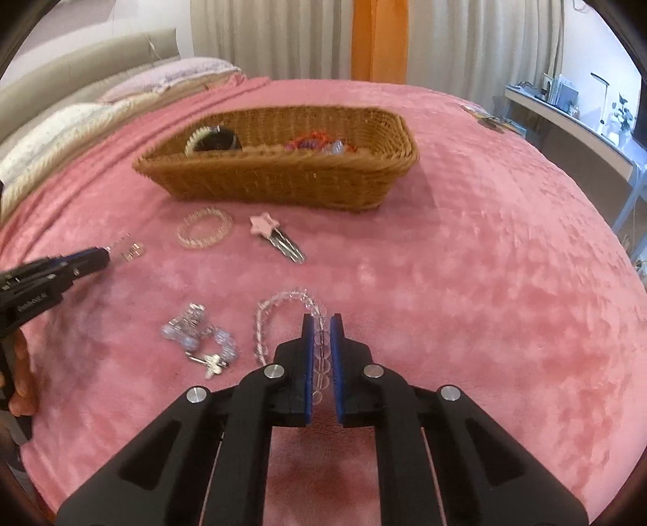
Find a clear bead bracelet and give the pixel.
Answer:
(282, 304)

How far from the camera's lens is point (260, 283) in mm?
164

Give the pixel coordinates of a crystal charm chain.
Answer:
(198, 340)

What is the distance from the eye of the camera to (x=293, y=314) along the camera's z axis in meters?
0.15

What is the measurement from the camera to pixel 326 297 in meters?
0.15

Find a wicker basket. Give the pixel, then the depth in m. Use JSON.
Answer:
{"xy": [282, 182], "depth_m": 0.197}

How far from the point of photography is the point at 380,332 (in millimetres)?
136

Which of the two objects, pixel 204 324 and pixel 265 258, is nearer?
pixel 204 324

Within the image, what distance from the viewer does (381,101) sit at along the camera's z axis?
1.991 ft

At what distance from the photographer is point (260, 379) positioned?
0.243 feet

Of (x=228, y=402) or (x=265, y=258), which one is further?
(x=265, y=258)

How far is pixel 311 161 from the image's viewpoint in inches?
6.50

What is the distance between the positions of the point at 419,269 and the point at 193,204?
225 mm

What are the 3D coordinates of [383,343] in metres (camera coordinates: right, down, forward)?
(0.034, 0.045, 0.131)

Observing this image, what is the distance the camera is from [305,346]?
9.3 centimetres

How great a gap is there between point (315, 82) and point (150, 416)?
129.1 centimetres

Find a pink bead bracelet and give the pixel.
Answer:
(204,232)

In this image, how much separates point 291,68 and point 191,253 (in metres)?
2.02

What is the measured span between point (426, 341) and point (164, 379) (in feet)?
0.51

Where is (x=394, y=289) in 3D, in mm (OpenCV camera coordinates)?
(47, 17, 157)

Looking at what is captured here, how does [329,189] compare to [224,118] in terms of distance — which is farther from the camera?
[224,118]
